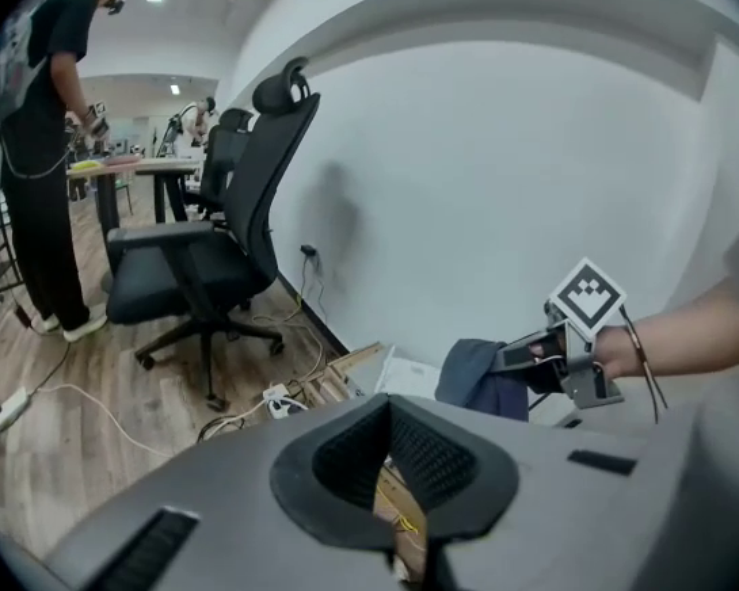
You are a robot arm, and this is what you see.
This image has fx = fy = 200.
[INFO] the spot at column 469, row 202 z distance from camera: 45 cm
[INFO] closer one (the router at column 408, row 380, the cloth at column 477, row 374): The cloth
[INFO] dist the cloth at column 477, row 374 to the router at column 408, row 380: 28 cm
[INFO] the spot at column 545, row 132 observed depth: 28 cm
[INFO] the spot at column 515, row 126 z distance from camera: 32 cm
